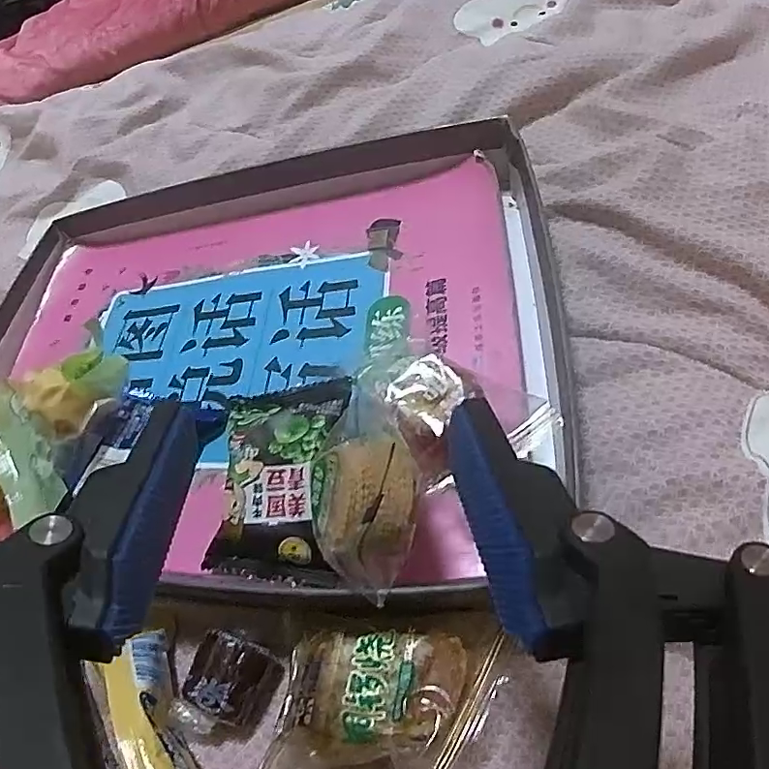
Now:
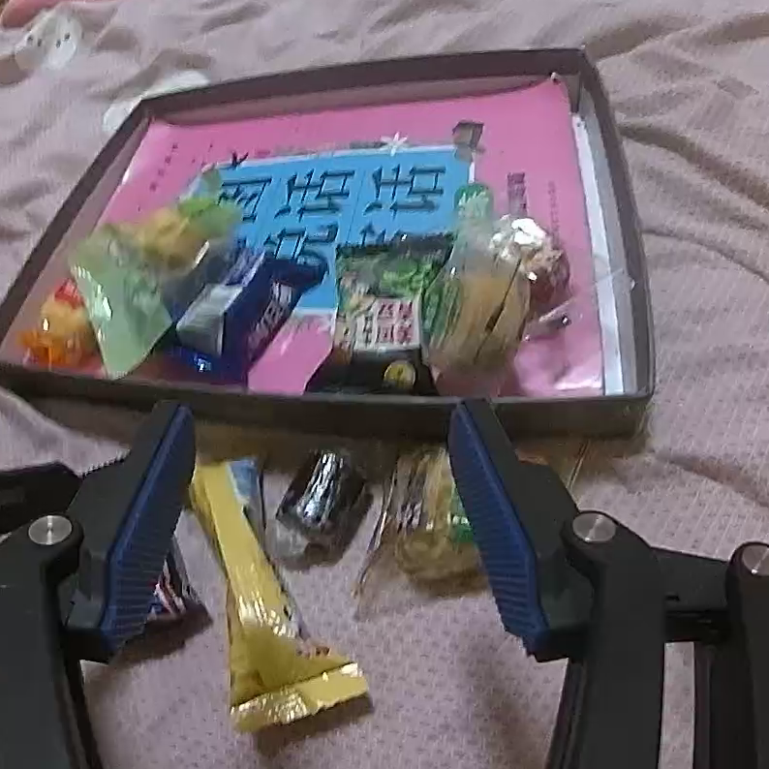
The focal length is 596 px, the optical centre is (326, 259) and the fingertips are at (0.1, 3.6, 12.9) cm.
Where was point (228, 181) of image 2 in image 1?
[137, 311]
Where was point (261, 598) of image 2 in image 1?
out of view
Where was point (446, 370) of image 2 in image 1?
[336, 552]
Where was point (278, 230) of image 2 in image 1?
[183, 368]
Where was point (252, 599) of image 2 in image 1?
out of view
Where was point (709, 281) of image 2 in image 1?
[663, 391]
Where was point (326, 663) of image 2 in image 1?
out of view
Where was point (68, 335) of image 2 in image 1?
out of view
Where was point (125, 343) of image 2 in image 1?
[30, 507]
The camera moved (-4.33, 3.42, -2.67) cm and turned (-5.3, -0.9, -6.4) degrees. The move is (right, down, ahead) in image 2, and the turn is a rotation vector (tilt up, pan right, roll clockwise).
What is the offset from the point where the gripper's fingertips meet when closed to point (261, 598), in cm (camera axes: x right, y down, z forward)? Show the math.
Same point in image 1: out of view, so can't triangulate
Depth ~ 15.6 cm
Right of the camera ~ -1.9 cm
Down from the camera ~ 10.1 cm
Offset = (right, down, depth) - fingertips = (-1.9, 10.1, 15.6) - (0.1, 3.6, 12.9) = (-2.0, 6.5, 2.7) cm
Between the fingers? no
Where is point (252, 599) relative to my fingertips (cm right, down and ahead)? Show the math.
Same point in image 1: out of view, so can't triangulate
Depth ~ 15.5 cm
Right of the camera ~ -2.2 cm
Down from the camera ~ 10.1 cm
Offset = (right, down, depth) - fingertips = (-2.2, 10.1, 15.5) - (0.1, 3.6, 12.9) = (-2.3, 6.5, 2.6) cm
Between the fingers? no
